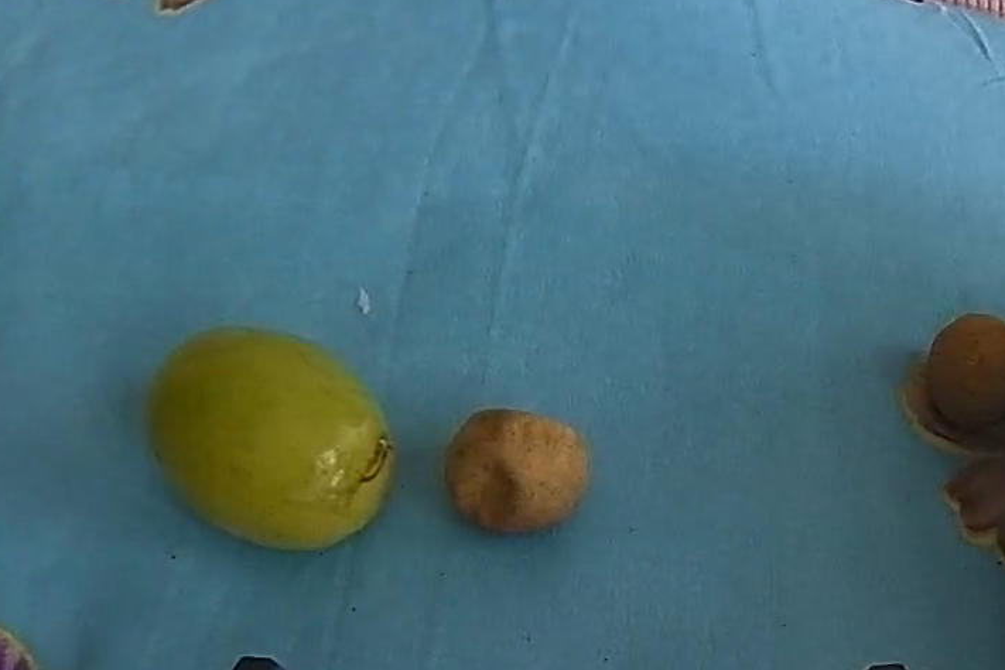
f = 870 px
Please state which is bigger in real life, the small brown fruit @ x=513, y=468 or the green fruit @ x=269, y=437.
(a) the small brown fruit (b) the green fruit
=> (b)
Going by the image alone, is the small brown fruit @ x=513, y=468 on the right or the left of the green fruit @ x=269, y=437?
(a) right (b) left
=> (a)
